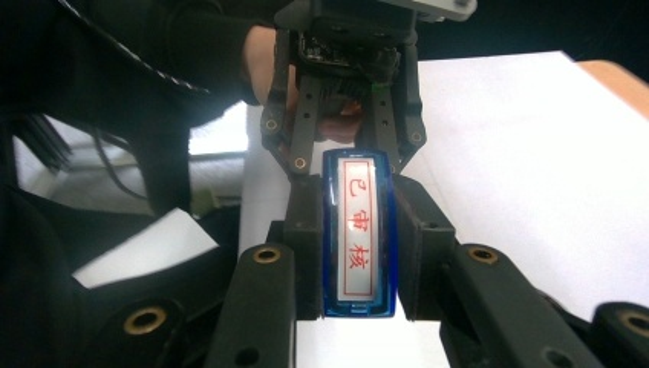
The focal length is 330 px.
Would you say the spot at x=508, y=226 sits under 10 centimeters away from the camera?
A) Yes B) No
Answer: B
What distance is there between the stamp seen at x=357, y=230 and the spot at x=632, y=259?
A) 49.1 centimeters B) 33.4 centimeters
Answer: B
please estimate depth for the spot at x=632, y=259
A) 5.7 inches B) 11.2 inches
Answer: B
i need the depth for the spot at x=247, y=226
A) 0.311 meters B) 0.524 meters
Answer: A
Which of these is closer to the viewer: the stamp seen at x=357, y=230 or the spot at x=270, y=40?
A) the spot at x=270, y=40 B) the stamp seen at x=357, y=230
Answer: B
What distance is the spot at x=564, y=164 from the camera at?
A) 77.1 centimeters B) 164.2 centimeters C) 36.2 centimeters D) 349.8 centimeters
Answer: C
